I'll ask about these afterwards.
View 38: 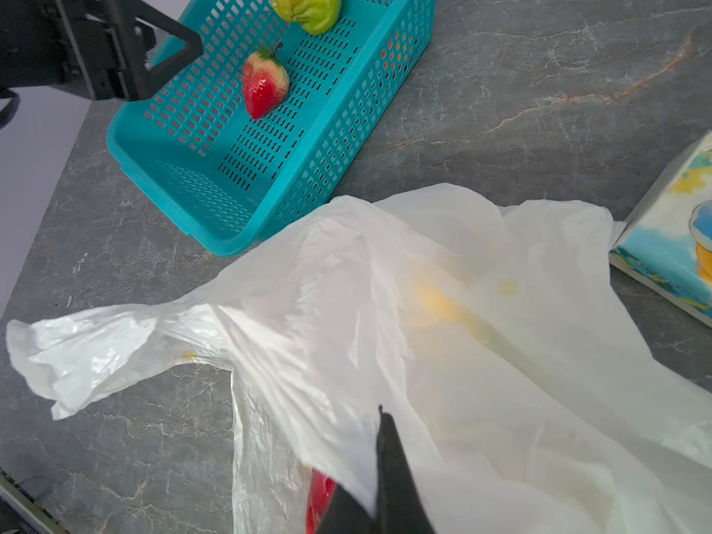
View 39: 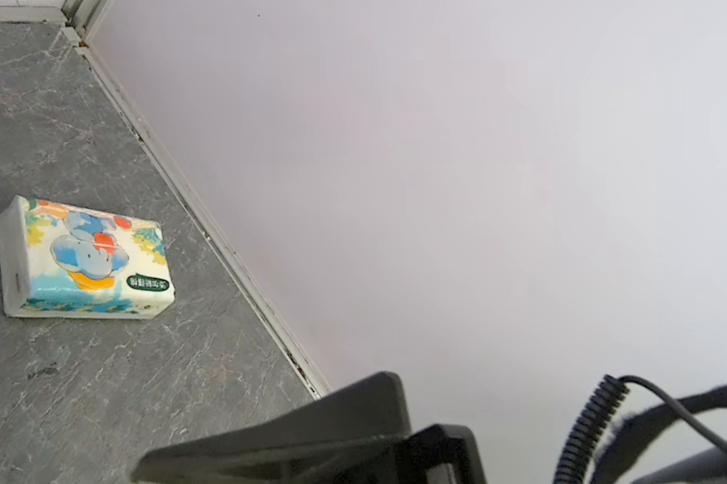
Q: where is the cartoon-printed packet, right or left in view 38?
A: right
